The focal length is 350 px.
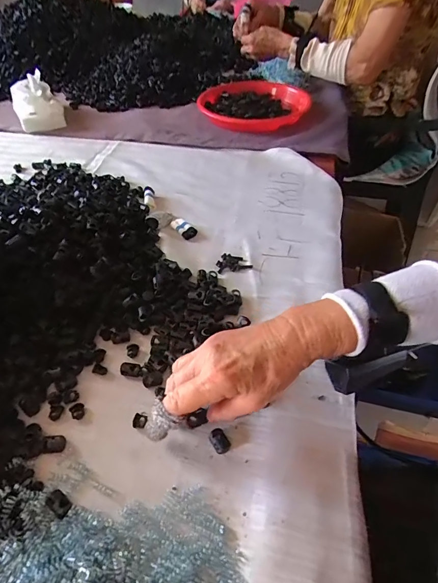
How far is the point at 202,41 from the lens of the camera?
101.2cm

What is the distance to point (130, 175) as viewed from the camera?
24.24 inches

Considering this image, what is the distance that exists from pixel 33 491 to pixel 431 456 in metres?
0.505

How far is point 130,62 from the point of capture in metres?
0.851

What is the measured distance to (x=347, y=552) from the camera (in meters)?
0.260

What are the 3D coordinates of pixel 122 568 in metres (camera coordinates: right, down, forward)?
(-0.067, 0.192, 0.242)

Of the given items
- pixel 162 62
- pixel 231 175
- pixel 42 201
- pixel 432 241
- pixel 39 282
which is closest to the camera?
pixel 39 282

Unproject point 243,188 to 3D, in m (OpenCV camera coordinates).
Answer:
(0.039, -0.169, 0.574)

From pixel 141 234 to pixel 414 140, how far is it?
1.889 feet

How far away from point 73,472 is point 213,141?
592mm

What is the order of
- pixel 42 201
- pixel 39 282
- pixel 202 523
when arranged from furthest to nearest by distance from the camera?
pixel 42 201, pixel 39 282, pixel 202 523

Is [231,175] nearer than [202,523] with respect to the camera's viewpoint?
No

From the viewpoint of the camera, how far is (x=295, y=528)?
0.867 feet

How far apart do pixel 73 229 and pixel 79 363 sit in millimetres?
161

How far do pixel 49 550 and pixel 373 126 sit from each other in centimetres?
82.5

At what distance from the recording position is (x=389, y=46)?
1.759 ft

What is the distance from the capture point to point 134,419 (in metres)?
0.323

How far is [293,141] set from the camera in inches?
25.69

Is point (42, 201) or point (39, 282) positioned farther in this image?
point (42, 201)

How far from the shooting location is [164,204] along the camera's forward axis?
546mm

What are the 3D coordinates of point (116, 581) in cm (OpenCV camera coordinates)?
(-6.9, 19.5, 23.5)

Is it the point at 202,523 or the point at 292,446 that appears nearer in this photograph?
the point at 202,523

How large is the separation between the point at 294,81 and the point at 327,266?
53.5cm
